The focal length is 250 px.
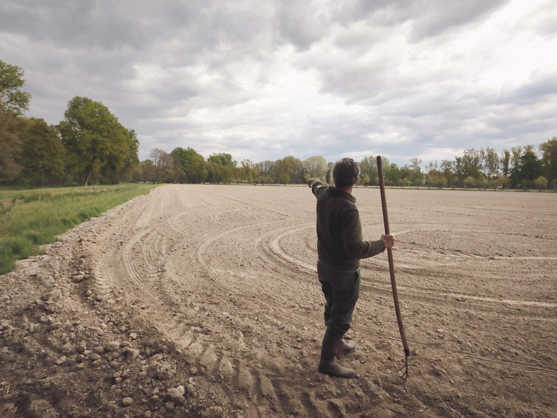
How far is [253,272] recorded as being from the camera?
6231 mm

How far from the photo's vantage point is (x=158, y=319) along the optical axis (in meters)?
4.05

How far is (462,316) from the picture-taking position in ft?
13.6

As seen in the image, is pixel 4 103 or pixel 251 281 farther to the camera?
pixel 4 103

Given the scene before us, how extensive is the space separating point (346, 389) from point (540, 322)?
3.65 m

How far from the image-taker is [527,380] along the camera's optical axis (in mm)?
2773

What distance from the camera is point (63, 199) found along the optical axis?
18.4m

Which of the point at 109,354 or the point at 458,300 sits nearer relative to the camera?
the point at 109,354

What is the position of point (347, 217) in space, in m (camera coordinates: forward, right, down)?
(2.51, 0.70, 0.08)

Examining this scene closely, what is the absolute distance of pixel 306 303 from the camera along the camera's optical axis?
4658mm

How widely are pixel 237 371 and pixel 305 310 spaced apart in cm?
175

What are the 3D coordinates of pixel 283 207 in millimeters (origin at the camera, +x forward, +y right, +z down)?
(19560, 407, -84)

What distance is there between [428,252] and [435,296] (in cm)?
311

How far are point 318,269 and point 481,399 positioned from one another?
2.15 meters

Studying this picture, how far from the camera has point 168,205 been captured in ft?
64.7

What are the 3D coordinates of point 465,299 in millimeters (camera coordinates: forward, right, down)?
(4724, 3611, 1740)

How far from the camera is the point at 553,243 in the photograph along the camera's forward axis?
8504 millimetres

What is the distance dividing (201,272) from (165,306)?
1650 millimetres

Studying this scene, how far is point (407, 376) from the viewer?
2.87m

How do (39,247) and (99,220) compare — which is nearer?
(39,247)

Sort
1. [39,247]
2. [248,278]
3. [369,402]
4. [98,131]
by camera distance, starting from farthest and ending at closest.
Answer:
[98,131] > [39,247] > [248,278] > [369,402]

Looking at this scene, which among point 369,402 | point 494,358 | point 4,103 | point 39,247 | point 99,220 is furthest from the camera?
point 4,103

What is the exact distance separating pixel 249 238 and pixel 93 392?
6969mm
